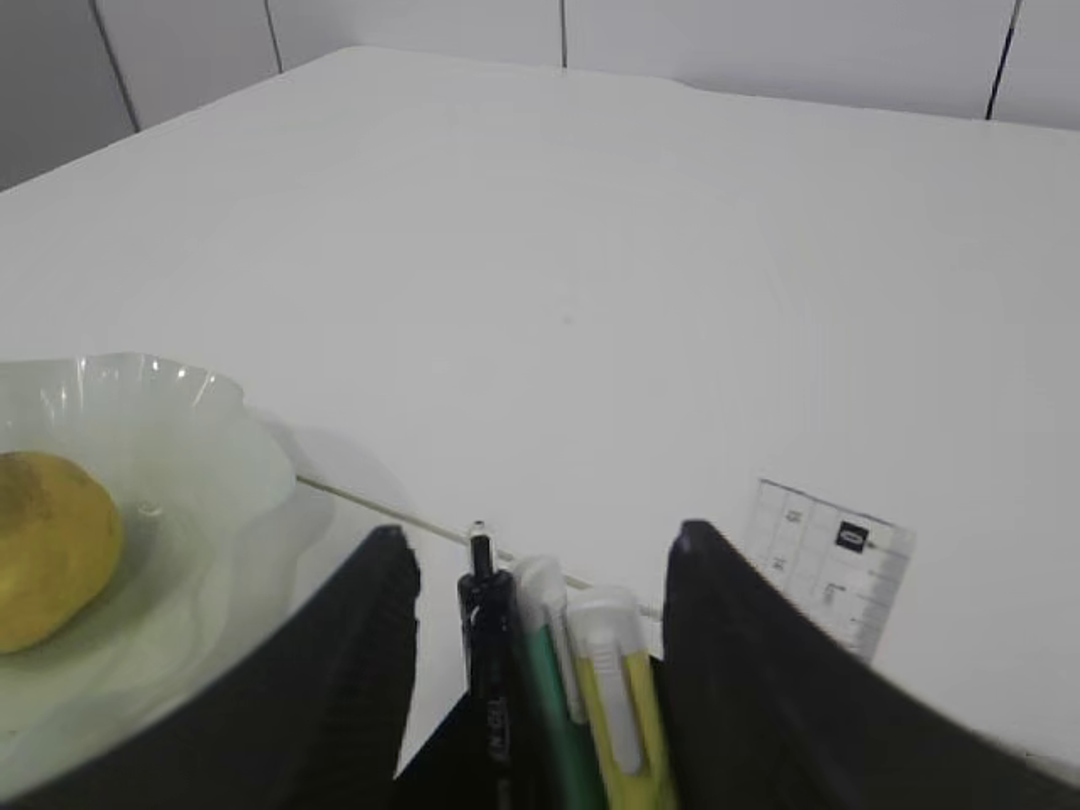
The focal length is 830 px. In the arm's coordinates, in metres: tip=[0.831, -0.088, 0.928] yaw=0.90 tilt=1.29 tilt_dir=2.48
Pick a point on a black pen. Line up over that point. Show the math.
Black pen: at (490, 640)
Spot straight below the gripper: (543, 782)
Error right in the image ≈ -0.010 m
Error up in the image ≈ 0.018 m
Image right, in the arm's axes = (cos(yaw), sin(yaw)) = (cos(0.90), sin(0.90)) = (0.622, 0.783)
Image up, in the arm's axes = (-sin(yaw), cos(yaw)) = (-0.783, 0.622)
Move = error right × image right + error up × image up = -0.010 × (0.622, 0.783) + 0.018 × (-0.783, 0.622) = (-0.020, 0.003) m
New position = tip + move = (0.831, -0.088) + (-0.020, 0.003) = (0.811, -0.085) m
Length of the move = √((-0.020)² + 0.003²) = 0.02022 m
Lined up already (within 0.02 m)? 0.02022 ≥ 0.02, so no
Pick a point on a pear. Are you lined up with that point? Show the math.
Pear: at (53, 547)
Spot straight below the gripper: (543, 782)
Error right in the image ≈ -0.172 m
Error up in the image ≈ 0.114 m
Image right, in the arm's axes = (cos(yaw), sin(yaw)) = (cos(0.90), sin(0.90)) = (0.622, 0.783)
Image up, in the arm's axes = (-sin(yaw), cos(yaw)) = (-0.783, 0.622)
Move = error right × image right + error up × image up = -0.172 × (0.622, 0.783) + 0.114 × (-0.783, 0.622) = (-0.196, -0.064) m
New position = tip + move = (0.831, -0.088) + (-0.196, -0.064) = (0.635, -0.152) m
Length of the move = √((-0.196)² + (-0.064)²) = 0.206 m
Lined up (within 0.02 m)? 0.206 ≥ 0.02, so no
